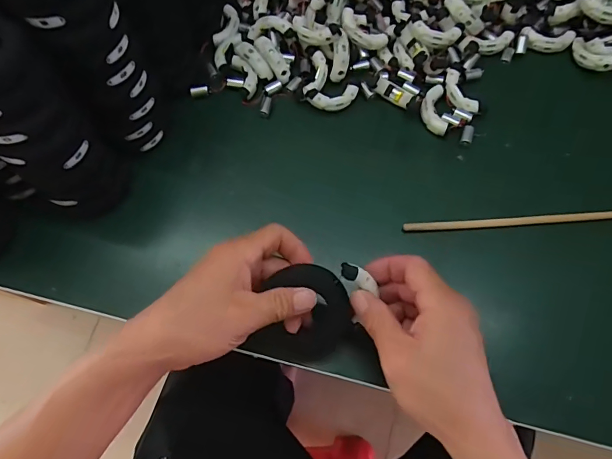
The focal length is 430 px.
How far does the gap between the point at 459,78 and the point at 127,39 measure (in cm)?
32.5

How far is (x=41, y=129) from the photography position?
0.336 m

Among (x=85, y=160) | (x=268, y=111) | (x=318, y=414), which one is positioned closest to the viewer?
(x=85, y=160)

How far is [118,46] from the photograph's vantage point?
351mm

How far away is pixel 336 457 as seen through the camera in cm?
89.2

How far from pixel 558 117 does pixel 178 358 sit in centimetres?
43.1

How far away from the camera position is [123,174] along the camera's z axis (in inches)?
16.33

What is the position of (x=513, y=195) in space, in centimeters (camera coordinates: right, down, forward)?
(20.3, -3.3, 41.7)

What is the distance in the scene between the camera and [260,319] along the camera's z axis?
306 millimetres

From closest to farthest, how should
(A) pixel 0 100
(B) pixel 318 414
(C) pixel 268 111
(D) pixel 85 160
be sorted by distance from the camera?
(A) pixel 0 100 < (D) pixel 85 160 < (C) pixel 268 111 < (B) pixel 318 414

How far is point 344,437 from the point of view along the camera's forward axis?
0.998 metres

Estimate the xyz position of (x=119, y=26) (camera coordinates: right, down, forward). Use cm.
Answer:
(-15.1, -16.4, 34.7)

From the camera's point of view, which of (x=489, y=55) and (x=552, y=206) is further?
(x=489, y=55)

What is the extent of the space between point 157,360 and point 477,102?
37.7 centimetres

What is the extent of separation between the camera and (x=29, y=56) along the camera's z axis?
310 mm

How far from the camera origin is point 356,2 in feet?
1.556

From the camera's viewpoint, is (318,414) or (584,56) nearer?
(584,56)

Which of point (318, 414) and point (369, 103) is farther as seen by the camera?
point (318, 414)

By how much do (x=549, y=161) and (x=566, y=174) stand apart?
0.021 metres

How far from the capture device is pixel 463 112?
43.7cm

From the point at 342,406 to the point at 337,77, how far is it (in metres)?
0.830

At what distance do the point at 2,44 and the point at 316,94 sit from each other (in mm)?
263

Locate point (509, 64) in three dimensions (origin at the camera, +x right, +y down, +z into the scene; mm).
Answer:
(221, -179, 463)
